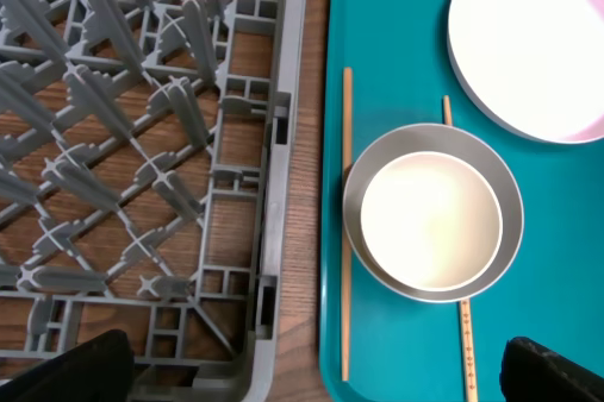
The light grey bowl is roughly 11.7 centimetres across.
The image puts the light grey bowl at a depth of 26.0 centimetres.
